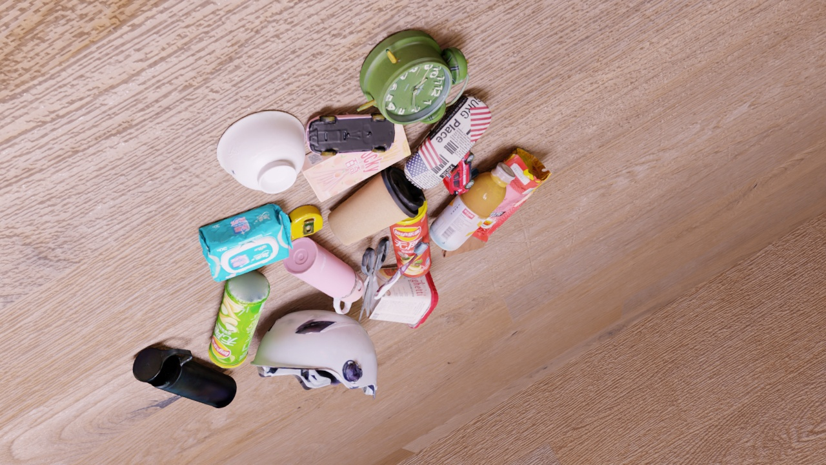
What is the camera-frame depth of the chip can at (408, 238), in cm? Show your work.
Opposite edges: (418, 207), (423, 275)
True size across the line of sight ≈ 12.1 cm
Size in pixels = √((423 − 418)² + (275 − 207)²) = 68 px
Focal length ≈ 590 px
Distance = focal length × true size / size in pixels = 590 × 12.1 / 68 = 105.0 cm
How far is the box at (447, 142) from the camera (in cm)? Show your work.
Opposite edges: (481, 101), (414, 185)
True size across the line of sight ≈ 16.4 cm
Size in pixels = √((481 − 414)² + (185 − 101)²) = 107 px
Distance = focal length × true size / size in pixels = 590 × 16.4 / 107 = 90.4 cm
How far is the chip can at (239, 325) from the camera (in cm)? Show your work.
Opposite edges: (252, 271), (227, 368)
True size across the line of sight ≈ 17.3 cm
Size in pixels = √((252 − 227)² + (368 − 271)²) = 100 px
Distance = focal length × true size / size in pixels = 590 × 17.3 / 100 = 102.1 cm
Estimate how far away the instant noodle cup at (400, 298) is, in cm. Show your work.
Opposite edges: (378, 283), (438, 293)
True size across the line of sight ≈ 12.3 cm
Size in pixels = √((438 − 378)² + (293 − 283)²) = 61 px
Distance = focal length × true size / size in pixels = 590 × 12.3 / 61 = 119.0 cm
